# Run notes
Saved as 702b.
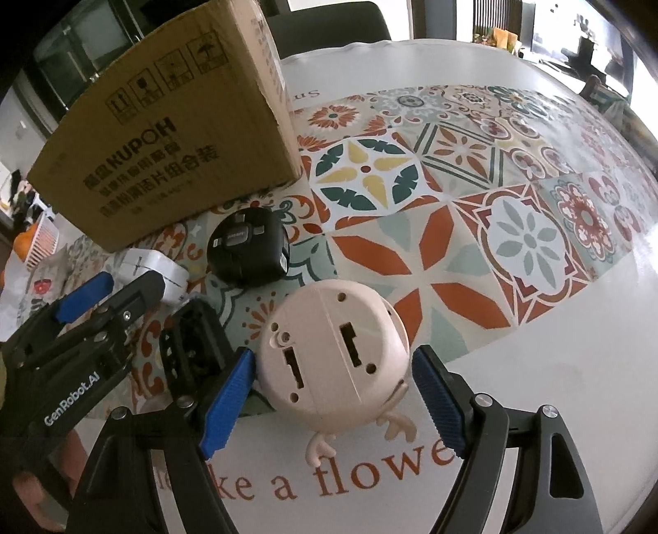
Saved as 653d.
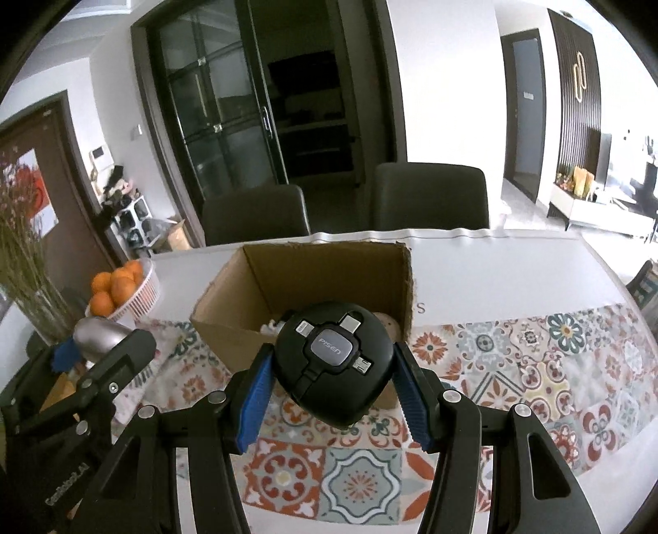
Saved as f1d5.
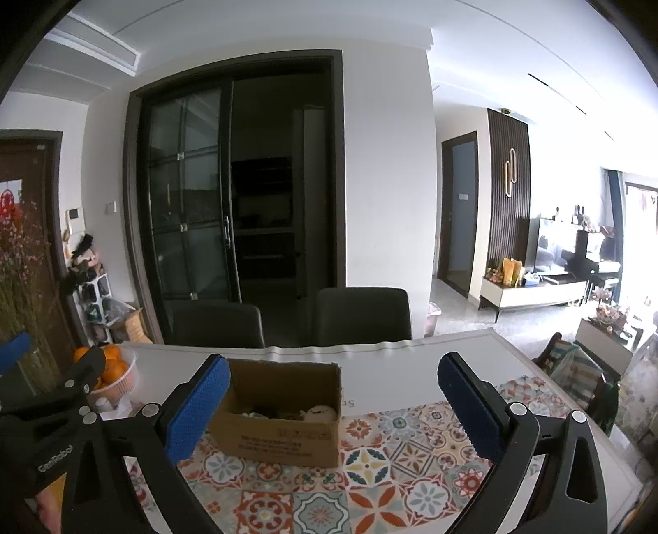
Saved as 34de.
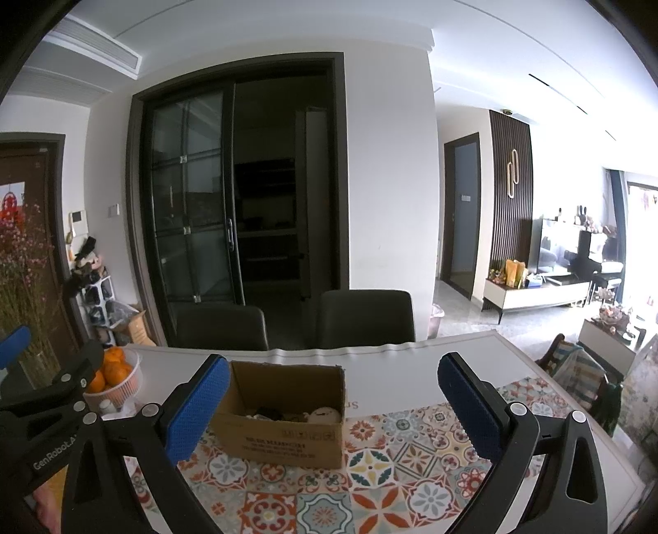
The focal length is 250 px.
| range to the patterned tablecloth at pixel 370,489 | 33.3 cm |
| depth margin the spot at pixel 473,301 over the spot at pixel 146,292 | 130.5 cm |
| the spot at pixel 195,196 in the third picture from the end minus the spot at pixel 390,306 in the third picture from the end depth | 122.0 cm |
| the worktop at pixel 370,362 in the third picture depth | 70.7 cm |
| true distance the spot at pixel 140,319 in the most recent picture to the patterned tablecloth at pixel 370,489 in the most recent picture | 193.0 cm |
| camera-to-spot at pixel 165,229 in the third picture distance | 150.2 cm |
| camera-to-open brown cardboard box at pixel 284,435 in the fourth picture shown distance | 34.3 cm |
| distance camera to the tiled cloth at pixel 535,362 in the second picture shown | 28.1 cm |
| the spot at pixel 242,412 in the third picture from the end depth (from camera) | 7.0 cm |
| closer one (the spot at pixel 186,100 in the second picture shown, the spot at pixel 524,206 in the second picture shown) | the spot at pixel 186,100 in the second picture shown |
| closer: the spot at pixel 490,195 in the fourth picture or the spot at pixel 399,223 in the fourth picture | the spot at pixel 399,223 in the fourth picture |
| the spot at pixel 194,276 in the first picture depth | 17.0 cm |
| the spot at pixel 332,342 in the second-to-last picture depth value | 95.3 cm |
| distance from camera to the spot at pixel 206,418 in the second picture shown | 6.3 cm |
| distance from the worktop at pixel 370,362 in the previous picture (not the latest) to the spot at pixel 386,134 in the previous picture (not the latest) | 131.0 cm |
